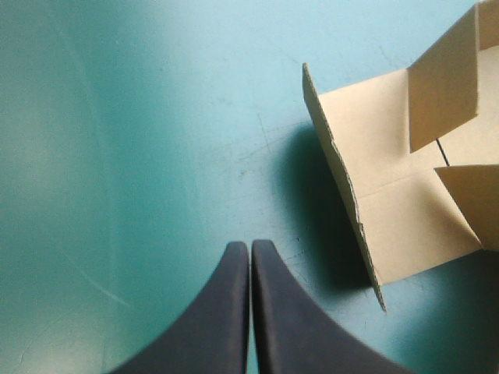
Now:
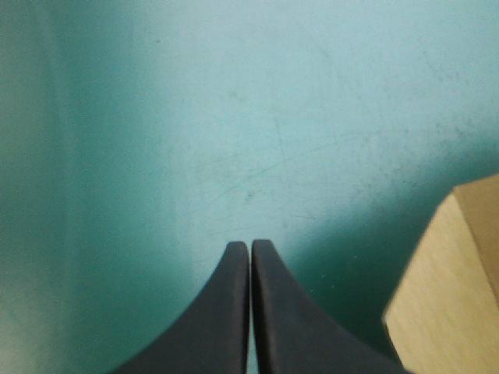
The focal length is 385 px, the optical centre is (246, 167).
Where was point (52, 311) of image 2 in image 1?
[102, 266]
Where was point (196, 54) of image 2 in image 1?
[192, 74]
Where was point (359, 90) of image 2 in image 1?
[325, 83]
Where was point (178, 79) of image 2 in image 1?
[180, 94]
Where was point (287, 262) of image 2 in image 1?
[276, 220]
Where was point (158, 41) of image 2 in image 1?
[163, 69]
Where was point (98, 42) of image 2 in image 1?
[120, 76]
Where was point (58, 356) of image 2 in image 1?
[108, 297]
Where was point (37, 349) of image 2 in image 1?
[93, 293]
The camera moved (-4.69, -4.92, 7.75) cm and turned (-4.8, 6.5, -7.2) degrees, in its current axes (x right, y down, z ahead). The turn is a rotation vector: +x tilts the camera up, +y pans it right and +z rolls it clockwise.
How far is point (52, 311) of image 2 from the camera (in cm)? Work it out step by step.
Same point in image 1: (102, 266)
Lens distortion: small
Corrected for the turn = (102, 266) rotated by (4.8, -6.5, 7.2) degrees = (43, 214)
Shift in y = 214 - 311 = -97 px
Pixels from centre = 214 - 167 = 47 px
Depth = (focal length × move down - pixels from centre × move ahead) / shift = (385 × (-4.92) - 47 × 7.75) / (-97) = (-1894.2 - 364.25) / (-97) = -2258.45 / (-97) = 23.3 cm
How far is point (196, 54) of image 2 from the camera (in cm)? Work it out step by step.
Same point in image 1: (192, 74)
Lens distortion: small
Corrected for the turn = (192, 74) rotated by (4.8, -6.5, 7.2) degrees = (160, 28)
Shift in x = 160 - 196 = -36 px
Pixels from centre = 160 - 246 = -86 px
Depth = (focal length × move right - pixels from centre × move ahead) / shift = (385 × (-4.69) - (-86) × 7.75) / (-36) = (-1805.65 - (-666.5)) / (-36) = -1139.15 / (-36) = 31.6 cm
